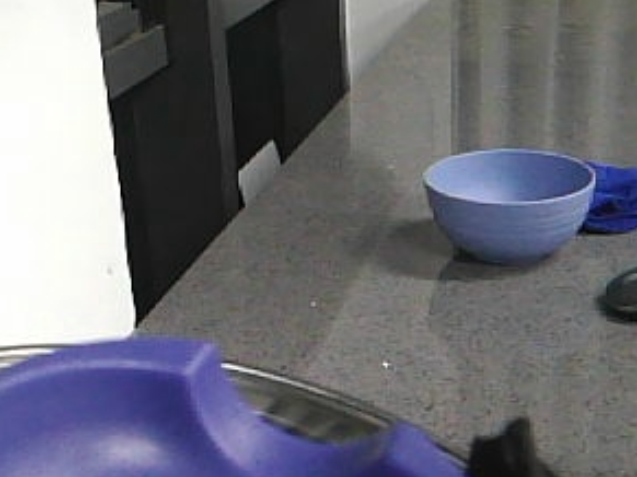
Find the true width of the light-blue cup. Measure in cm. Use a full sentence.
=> The real width of the light-blue cup is roughly 13.2 cm.
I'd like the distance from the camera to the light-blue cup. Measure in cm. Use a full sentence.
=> From where the picture was taken, the light-blue cup is about 89.6 cm away.
